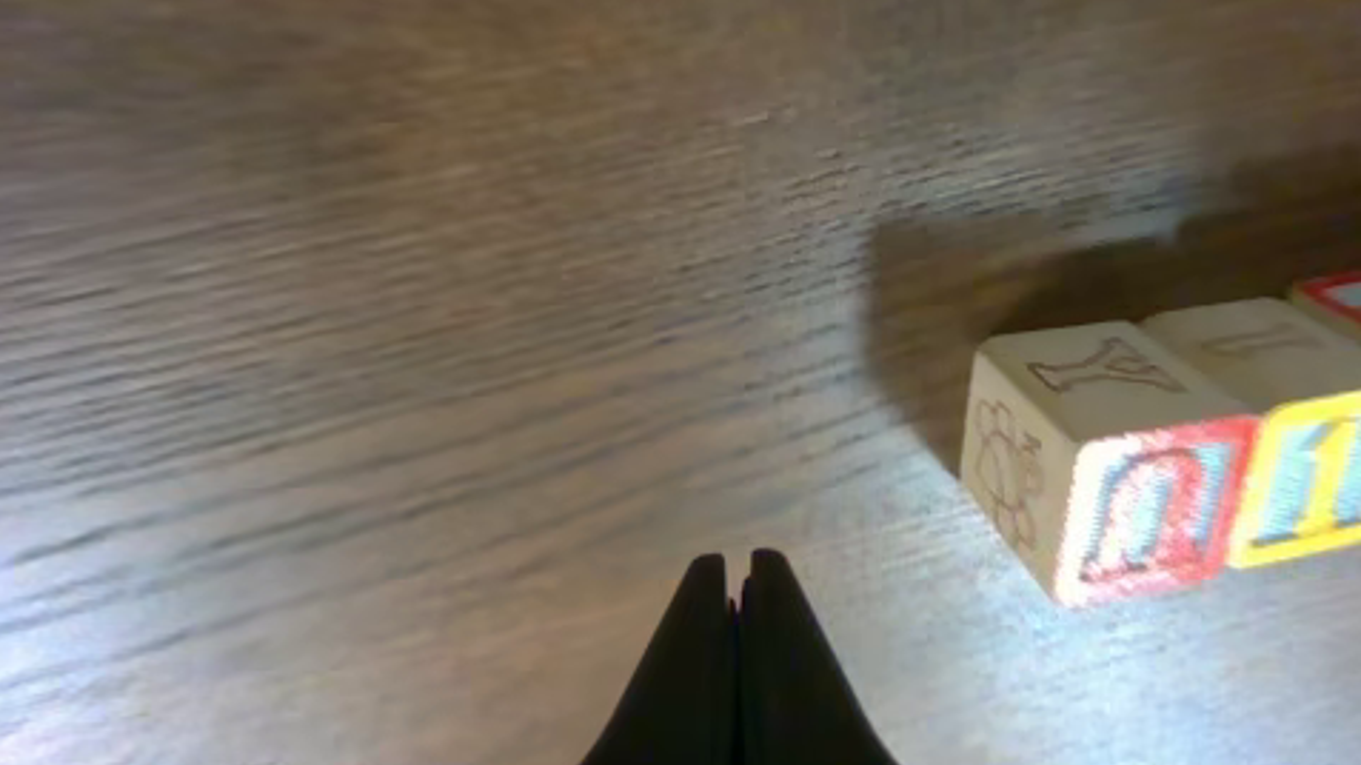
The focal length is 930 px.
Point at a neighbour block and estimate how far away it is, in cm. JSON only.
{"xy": [1108, 443], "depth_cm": 12.9}
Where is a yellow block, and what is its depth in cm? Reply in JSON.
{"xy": [1336, 438], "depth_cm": 13.7}
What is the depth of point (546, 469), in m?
0.141
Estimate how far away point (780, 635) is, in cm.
7.5
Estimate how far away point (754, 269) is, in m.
0.137
